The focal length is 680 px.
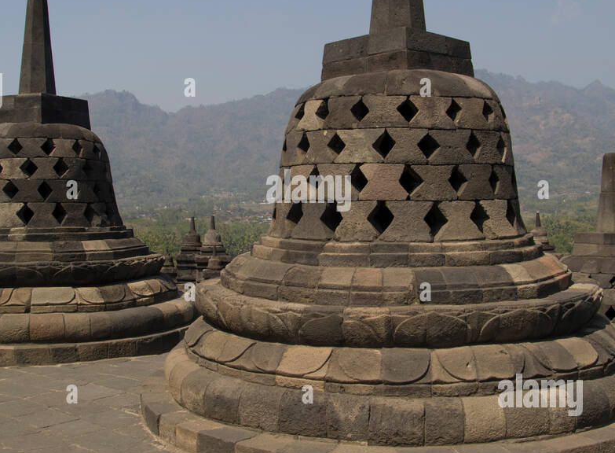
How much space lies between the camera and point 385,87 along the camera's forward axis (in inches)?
206

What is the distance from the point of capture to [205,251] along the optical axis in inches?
836

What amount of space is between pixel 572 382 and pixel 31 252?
6.39 m

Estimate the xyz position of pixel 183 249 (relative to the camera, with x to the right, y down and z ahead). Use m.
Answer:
(-3.96, 0.74, 21.68)

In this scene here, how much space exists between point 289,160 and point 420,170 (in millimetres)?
1187

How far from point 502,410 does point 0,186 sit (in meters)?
6.90

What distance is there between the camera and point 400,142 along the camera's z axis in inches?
203

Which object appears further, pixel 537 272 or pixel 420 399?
pixel 537 272

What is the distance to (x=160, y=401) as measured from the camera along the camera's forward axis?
5336mm

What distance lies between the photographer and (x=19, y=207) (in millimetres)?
8593

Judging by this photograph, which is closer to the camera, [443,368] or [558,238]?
[443,368]

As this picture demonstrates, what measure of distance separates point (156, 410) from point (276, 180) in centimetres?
215

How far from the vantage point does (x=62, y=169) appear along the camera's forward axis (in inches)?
345

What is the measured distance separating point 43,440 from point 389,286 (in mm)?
2820

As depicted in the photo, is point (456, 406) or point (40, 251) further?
point (40, 251)

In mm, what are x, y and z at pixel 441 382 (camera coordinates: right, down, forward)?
(875, 1015, 4419)

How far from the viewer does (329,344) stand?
185 inches

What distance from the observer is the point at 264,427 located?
15.0 feet

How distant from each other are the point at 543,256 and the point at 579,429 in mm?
1527

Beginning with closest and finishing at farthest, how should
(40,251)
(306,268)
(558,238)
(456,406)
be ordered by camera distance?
(456,406), (306,268), (40,251), (558,238)

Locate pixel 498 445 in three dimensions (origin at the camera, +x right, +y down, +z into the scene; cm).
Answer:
(120, 138, 428)

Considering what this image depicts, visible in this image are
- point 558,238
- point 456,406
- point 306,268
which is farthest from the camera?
point 558,238

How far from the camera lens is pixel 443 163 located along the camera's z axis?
204 inches
